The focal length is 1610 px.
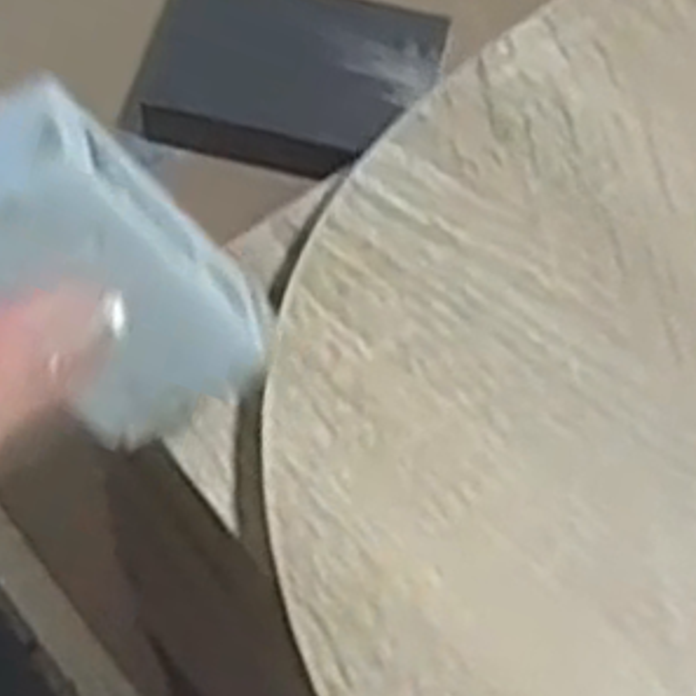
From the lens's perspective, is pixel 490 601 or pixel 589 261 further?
pixel 589 261

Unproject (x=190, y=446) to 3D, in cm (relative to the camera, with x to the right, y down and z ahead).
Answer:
(-3.2, 2.0, 32.9)

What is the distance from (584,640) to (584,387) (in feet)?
0.17

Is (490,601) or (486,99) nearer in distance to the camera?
(490,601)

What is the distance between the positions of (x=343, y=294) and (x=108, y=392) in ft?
0.20

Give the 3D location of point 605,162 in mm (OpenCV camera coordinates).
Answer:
(56, -40, 349)

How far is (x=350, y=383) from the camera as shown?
1.060ft

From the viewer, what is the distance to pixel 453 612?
301mm

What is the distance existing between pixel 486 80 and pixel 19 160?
0.14 m

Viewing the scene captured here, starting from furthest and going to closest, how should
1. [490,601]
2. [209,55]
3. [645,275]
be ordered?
1. [209,55]
2. [645,275]
3. [490,601]

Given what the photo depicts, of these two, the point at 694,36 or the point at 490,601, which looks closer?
the point at 490,601

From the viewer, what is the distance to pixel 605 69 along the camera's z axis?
36.2 cm

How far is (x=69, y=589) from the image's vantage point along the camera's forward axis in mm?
512

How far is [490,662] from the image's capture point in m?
0.30

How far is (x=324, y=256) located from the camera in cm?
33.7

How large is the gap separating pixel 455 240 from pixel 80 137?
0.10 m

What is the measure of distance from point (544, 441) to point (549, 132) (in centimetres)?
7.3

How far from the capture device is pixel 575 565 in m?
0.31

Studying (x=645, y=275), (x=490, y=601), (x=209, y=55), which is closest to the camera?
(x=490, y=601)

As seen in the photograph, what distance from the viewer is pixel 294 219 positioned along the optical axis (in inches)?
14.01

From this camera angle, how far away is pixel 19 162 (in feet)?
0.82

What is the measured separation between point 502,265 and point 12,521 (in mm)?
245

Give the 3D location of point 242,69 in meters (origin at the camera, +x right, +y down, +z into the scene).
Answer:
(-0.038, -0.101, 0.578)
